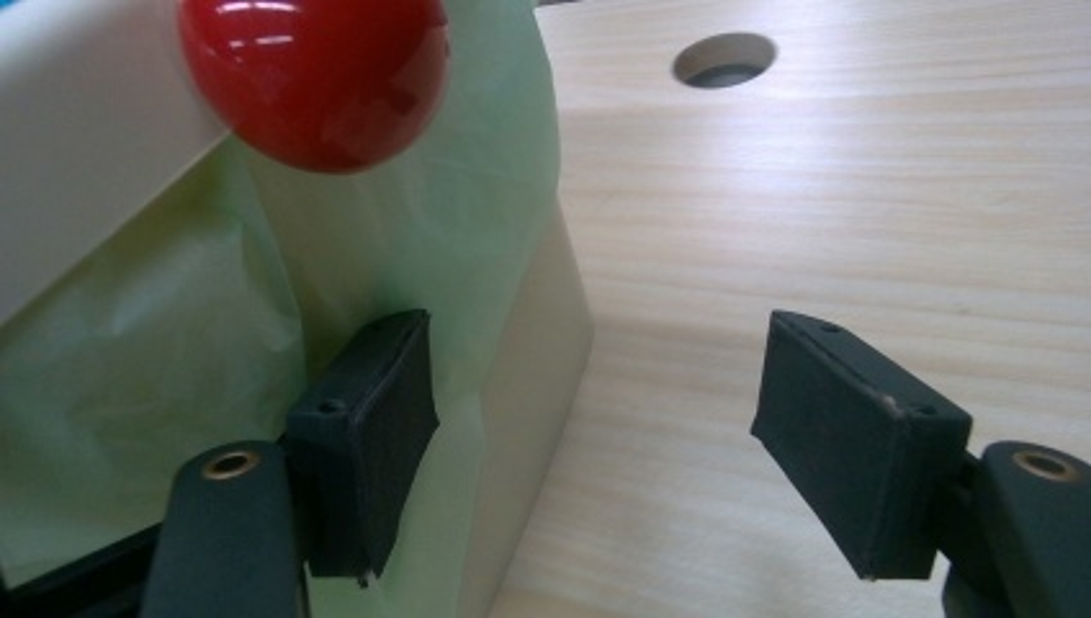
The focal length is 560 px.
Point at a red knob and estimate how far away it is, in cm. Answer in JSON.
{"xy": [320, 70], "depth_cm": 6.3}
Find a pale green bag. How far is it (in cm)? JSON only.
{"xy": [160, 354], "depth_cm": 6.6}
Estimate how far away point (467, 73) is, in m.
0.096
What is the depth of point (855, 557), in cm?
7.6
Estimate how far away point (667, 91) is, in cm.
27.6
